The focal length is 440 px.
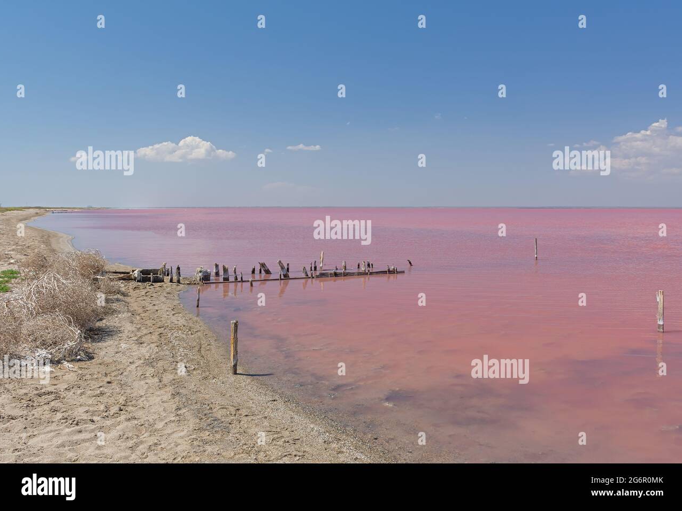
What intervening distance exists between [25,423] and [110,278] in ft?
51.6

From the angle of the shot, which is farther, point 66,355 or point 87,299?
point 87,299

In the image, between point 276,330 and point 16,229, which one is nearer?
point 276,330

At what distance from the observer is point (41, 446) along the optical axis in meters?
7.86

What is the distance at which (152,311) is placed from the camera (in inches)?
767

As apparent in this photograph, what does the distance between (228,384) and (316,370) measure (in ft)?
8.97

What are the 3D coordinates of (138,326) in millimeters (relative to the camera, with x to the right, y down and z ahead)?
(-7692, 2713, 16758)

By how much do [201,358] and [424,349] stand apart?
752 cm

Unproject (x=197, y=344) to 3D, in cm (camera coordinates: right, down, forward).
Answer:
(-502, 311, 1541)

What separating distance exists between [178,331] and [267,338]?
11.1 ft

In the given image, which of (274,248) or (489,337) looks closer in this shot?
(489,337)

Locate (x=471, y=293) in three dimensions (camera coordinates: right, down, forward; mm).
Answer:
(7638, 2243, 25773)

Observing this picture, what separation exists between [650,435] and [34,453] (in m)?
12.3

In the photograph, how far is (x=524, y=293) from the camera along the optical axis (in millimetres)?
25888

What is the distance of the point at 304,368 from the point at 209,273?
627 inches

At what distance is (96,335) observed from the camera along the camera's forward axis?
1496 cm

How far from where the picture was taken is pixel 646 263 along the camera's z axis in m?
38.1

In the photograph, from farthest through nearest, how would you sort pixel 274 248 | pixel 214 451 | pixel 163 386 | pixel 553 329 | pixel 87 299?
pixel 274 248, pixel 553 329, pixel 87 299, pixel 163 386, pixel 214 451

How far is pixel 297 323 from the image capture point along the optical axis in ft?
62.9

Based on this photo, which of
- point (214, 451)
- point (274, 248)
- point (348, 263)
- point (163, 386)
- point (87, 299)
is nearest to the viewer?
point (214, 451)

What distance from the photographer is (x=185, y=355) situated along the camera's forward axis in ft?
46.0

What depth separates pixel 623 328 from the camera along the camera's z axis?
718 inches
